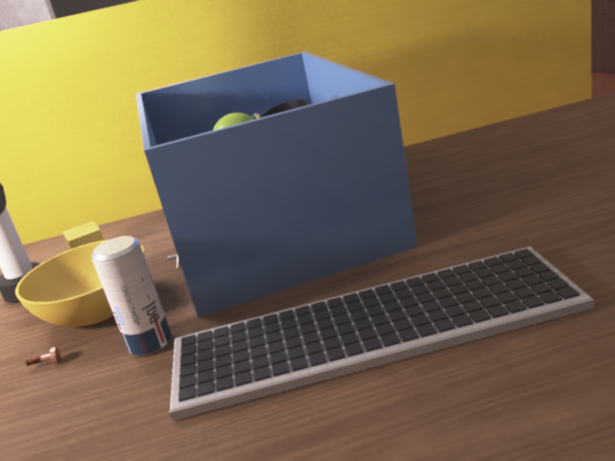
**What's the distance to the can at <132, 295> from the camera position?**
26.6 inches

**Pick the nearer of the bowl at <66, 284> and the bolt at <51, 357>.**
the bolt

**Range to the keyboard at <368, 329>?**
25.3 inches

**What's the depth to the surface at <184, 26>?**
49.4 inches

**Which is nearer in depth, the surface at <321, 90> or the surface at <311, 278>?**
the surface at <311, 278>

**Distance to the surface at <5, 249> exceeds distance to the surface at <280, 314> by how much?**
7.1 inches

